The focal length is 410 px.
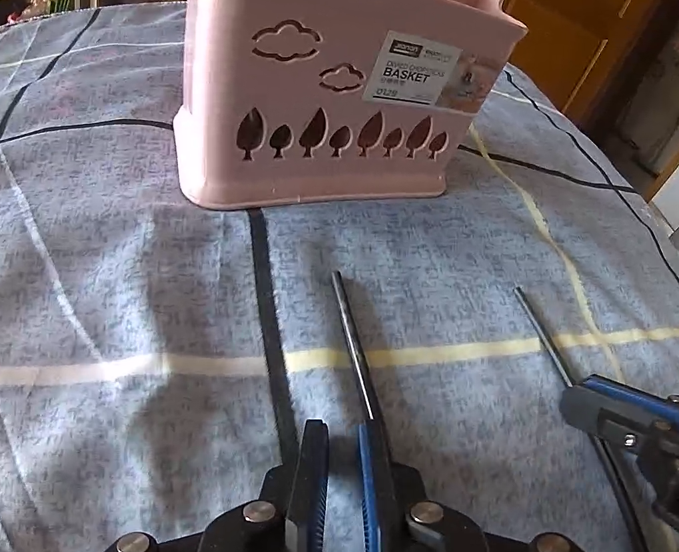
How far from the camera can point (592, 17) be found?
1.125m

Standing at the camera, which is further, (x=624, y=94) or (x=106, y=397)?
(x=624, y=94)

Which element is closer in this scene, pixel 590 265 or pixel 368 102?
pixel 368 102

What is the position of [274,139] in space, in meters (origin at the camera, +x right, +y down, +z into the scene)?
(-0.028, -0.059, 0.170)

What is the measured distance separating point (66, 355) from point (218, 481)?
0.222 ft

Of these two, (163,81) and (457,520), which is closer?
(457,520)

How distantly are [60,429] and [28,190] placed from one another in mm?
124

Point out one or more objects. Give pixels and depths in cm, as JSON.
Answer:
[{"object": "black chopstick", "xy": [353, 340], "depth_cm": 14.9}, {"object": "blue plaid cloth", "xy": [53, 293], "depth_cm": 12.7}]

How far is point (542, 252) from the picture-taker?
21.5cm

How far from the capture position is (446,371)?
0.150 m

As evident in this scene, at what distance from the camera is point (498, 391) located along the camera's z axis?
15.0 centimetres

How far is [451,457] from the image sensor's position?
12.8 centimetres

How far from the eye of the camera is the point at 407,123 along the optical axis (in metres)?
0.184

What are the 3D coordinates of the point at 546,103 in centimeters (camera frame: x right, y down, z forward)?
(25.8, -22.7, 44.1)

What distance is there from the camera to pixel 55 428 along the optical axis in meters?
0.099

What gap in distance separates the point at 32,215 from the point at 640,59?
3.467 metres

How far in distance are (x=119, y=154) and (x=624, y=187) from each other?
0.430 meters

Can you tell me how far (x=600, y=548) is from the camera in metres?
0.112
